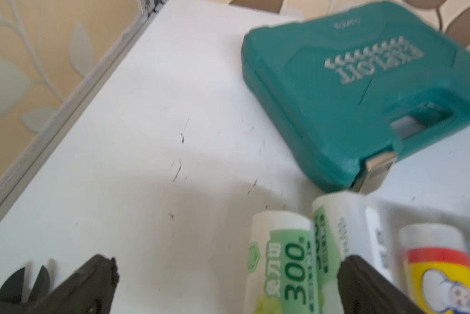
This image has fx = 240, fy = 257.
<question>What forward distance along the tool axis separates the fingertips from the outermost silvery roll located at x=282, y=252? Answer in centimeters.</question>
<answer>4.4</answer>
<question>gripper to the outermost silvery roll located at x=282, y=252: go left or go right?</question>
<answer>right</answer>
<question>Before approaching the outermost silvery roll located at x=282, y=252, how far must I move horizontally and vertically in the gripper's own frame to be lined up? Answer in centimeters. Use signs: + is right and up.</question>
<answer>[3.6, -5.0]</answer>
